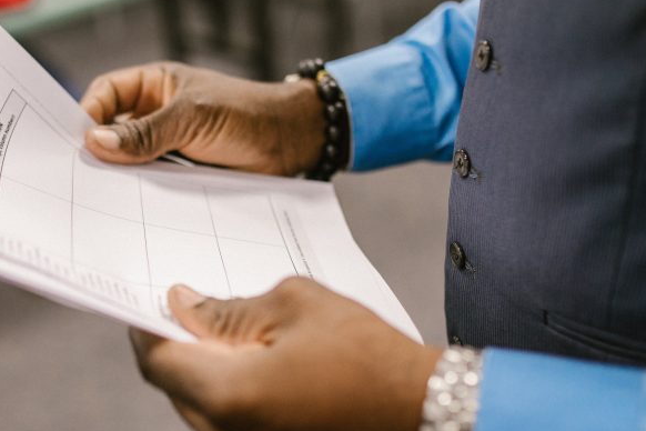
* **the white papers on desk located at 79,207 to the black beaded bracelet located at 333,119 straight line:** 17 cm
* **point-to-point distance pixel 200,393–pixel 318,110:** 23 cm
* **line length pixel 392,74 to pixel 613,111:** 18 cm
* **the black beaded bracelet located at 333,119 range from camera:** 60 cm
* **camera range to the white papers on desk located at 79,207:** 49 cm
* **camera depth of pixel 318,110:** 60 cm
